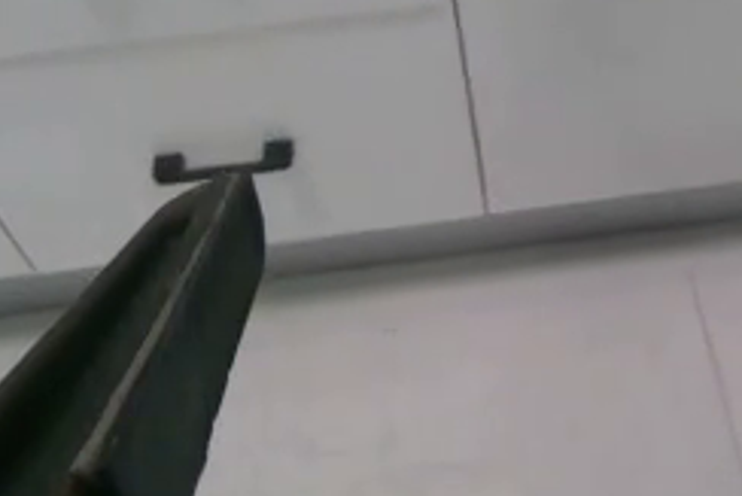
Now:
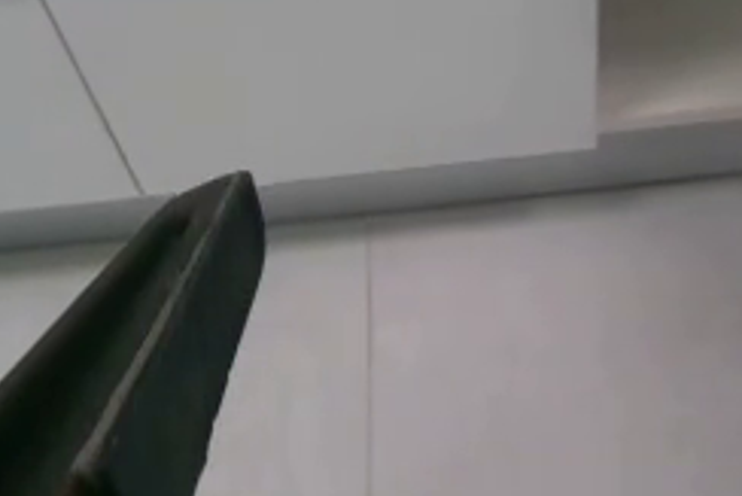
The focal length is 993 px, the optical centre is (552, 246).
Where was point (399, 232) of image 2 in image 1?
[718, 243]
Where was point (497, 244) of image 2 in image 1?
out of view
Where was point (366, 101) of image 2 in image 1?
out of view
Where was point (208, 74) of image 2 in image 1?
[600, 88]
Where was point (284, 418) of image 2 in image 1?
[650, 438]
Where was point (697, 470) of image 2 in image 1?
out of view
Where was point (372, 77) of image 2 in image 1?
out of view
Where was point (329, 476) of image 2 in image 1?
out of view
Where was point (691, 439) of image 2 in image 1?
out of view
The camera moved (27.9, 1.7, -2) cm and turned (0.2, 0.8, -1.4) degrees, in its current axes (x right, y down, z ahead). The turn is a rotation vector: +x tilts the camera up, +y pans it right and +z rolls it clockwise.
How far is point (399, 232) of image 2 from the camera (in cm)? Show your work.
Match in image 1: (718, 243)
Lens distortion: small
Without the rotation = (718, 243) rotated by (-0.2, -0.8, 1.4) degrees = (704, 250)
Parallax in x = 704 - 399 = 305 px
Pixels from centre = 704 - 552 = 152 px
Depth = (focal length · move right - pixels from centre · move ahead) / parallax = (993 · 27.9 - 152 · (-2)) / 305 = (27704.7 - (-304)) / 305 = 28008.7 / 305 = 91.8 cm
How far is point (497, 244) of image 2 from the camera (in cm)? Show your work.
Match in image 1: out of view, so can't triangulate
Depth by eye ≈ 90.9 cm
